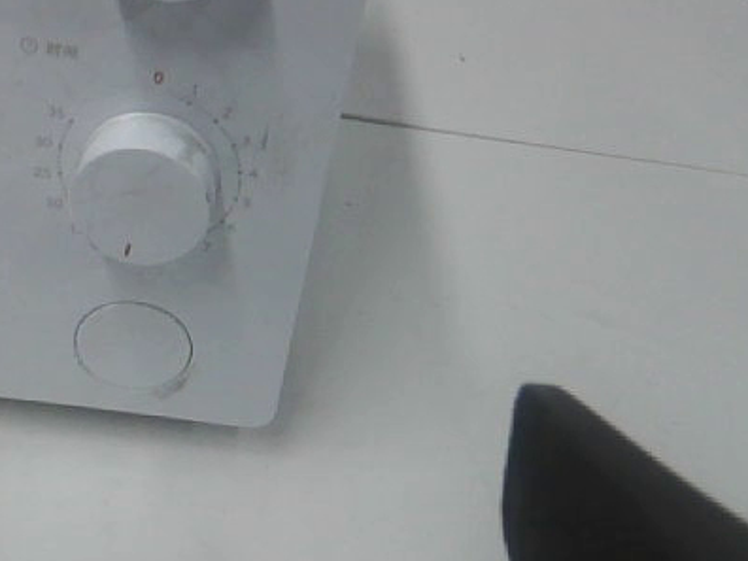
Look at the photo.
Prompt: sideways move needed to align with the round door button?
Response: Left 0.032 m.

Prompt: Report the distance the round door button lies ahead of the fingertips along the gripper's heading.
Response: ~0.145 m.

